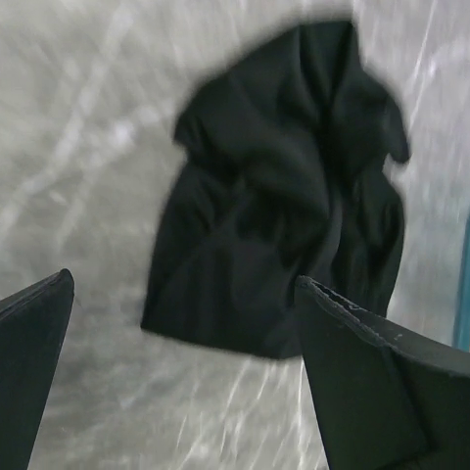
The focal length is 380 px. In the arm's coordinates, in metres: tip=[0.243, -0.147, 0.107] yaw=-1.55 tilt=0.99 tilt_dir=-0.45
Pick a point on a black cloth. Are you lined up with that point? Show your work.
Black cloth: pixel (282, 195)
Where the gripper would land if lowered straight down: (94, 260)
Error right in the image ≈ 0.108 m
Error up in the image ≈ 0.042 m
Image right, in the arm's axes = (cos(yaw), sin(yaw)) = (cos(-1.55), sin(-1.55)) = (0.021, -1.000)
Image up, in the arm's axes = (-sin(yaw), cos(yaw)) = (1.000, 0.021)
Move = error right × image right + error up × image up = 0.108 × (0.021, -1.000) + 0.042 × (1.000, 0.021) = (0.044, -0.107) m
Goal = tip + move = (0.243, -0.147) + (0.044, -0.107) = (0.287, -0.254) m
Length of the move = √(0.044² + (-0.107)²) = 0.116 m
Lined up (within 0.02 m)? 0.116 ≥ 0.02, so no
